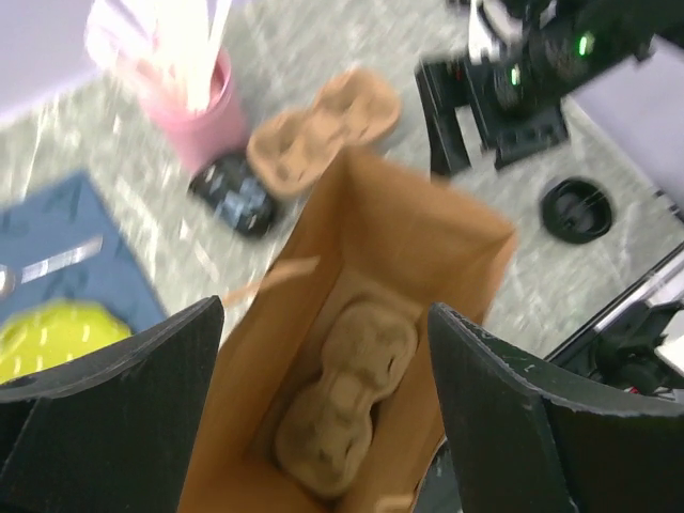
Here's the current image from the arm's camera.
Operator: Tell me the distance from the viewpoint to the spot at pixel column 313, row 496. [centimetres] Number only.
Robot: 44.8
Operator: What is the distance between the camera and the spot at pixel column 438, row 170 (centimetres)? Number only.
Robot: 39.9
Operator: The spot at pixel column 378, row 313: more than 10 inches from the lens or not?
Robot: Yep
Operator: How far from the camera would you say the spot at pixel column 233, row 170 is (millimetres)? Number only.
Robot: 517
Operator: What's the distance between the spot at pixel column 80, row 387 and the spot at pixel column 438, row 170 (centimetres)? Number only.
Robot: 37.1
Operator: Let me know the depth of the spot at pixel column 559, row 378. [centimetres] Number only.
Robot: 8.1
